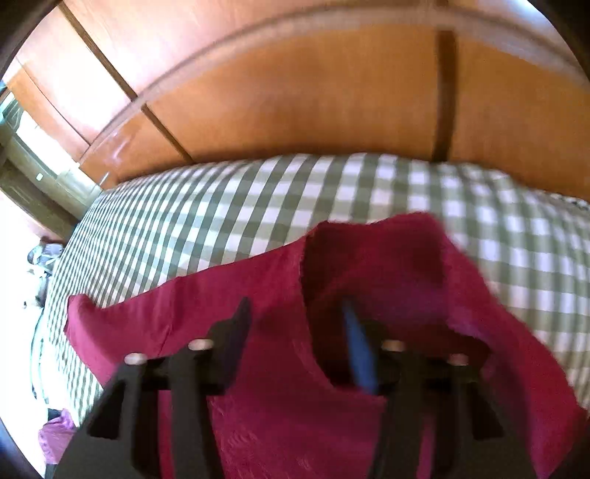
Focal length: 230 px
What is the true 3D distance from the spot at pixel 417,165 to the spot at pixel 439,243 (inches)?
Looks like 3.5 inches.
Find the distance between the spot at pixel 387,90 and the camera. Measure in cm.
Around 14.4 centimetres.
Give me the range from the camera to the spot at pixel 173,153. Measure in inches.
Estimated at 12.6 inches.
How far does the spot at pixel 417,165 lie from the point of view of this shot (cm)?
Somewhere near 17.9 centimetres.
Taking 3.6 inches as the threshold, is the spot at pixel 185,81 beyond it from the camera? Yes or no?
yes
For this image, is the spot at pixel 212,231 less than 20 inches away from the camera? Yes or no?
yes
